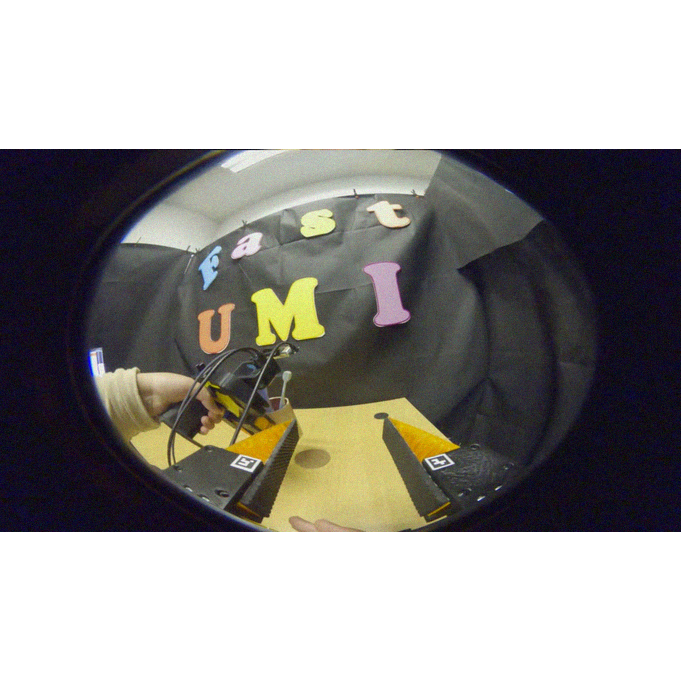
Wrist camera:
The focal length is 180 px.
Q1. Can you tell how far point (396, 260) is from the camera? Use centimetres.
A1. 63.1

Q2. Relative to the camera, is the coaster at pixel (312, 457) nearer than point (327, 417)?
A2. yep

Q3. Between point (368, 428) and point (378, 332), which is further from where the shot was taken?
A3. point (378, 332)

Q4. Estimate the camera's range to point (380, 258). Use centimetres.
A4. 65.5

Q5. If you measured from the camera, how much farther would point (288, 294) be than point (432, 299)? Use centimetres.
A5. 13.3

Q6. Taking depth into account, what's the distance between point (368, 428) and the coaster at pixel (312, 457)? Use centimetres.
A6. 21.1

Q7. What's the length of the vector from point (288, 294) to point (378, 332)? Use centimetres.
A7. 46.0

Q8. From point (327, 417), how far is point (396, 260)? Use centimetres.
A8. 78.1

